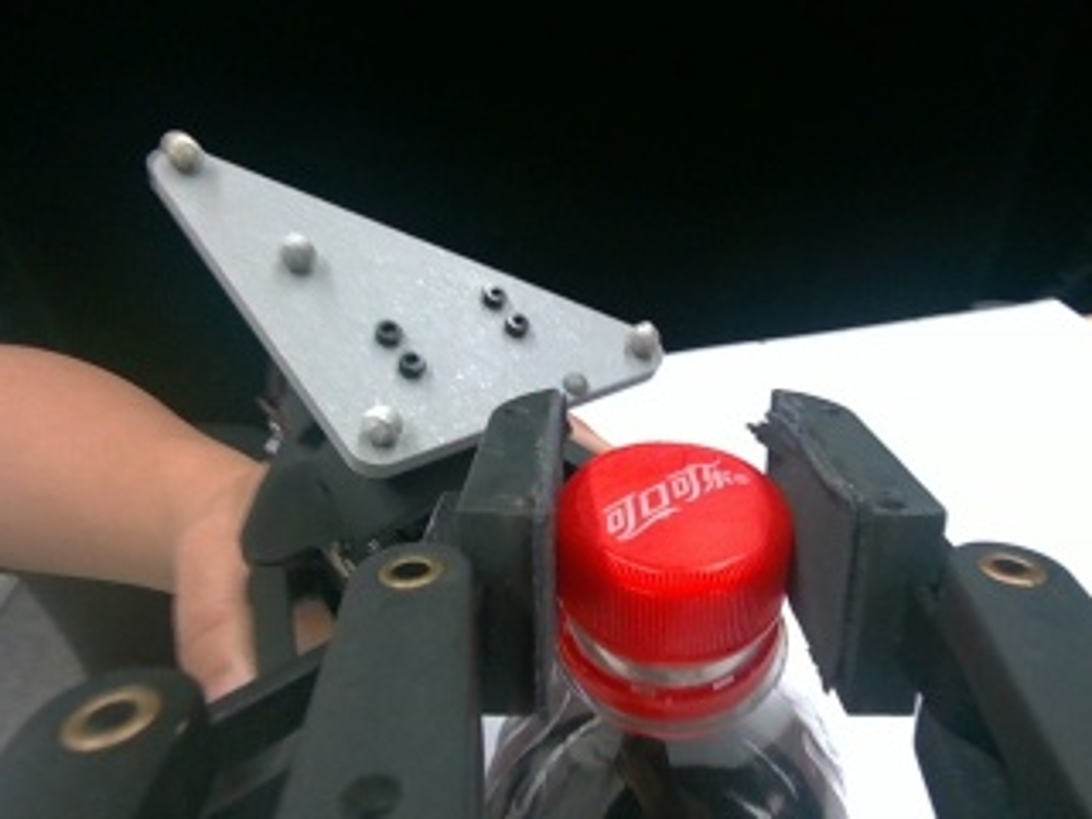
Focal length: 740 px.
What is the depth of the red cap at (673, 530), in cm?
10.9
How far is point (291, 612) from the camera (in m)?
0.145
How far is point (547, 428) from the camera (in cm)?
11.0
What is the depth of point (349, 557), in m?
0.144
